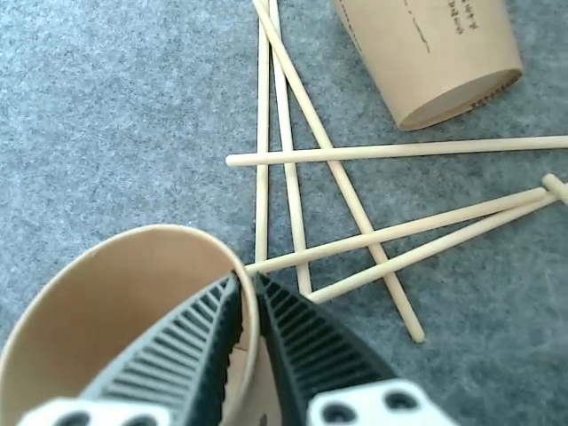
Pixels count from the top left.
Q1. From the camera, how far is the surface at x=233, y=77?
[A] 6.8 inches
[B] 59.6 inches
[C] 14.0 inches
[D] 28.9 inches
A1. A

Q2. What depth does the camera see the surface at x=28, y=348 at?
[A] 4.8 inches
[B] 0.6 inches
[C] 2.4 inches
[D] 1.2 inches
A2. A

Q3. What distance separates the surface at x=368, y=146 from the camera?
[A] 9.0 inches
[B] 6.4 inches
A3. B

Q4. How much distance separates the camera from the surface at x=185, y=208?
[A] 10.4 inches
[B] 2.6 inches
[C] 6.6 inches
[D] 4.2 inches
A4. C

